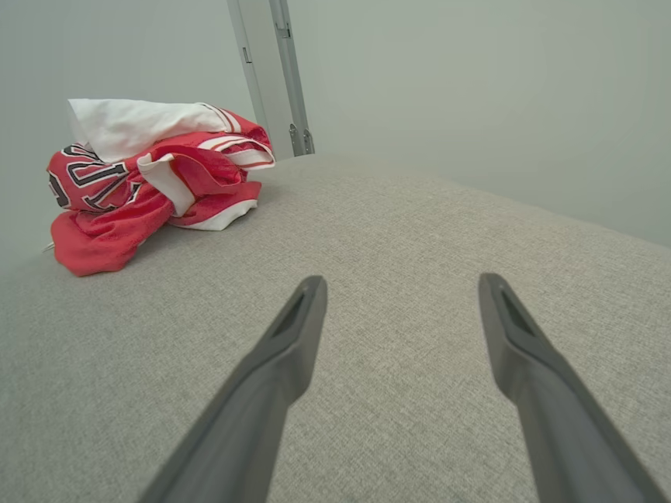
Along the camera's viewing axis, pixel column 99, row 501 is 8 inches out.
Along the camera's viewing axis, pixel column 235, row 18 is 35 inches out.
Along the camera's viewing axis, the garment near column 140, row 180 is 14 inches out.
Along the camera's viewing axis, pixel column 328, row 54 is 33 inches out.
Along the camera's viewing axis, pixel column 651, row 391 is 7 inches out.
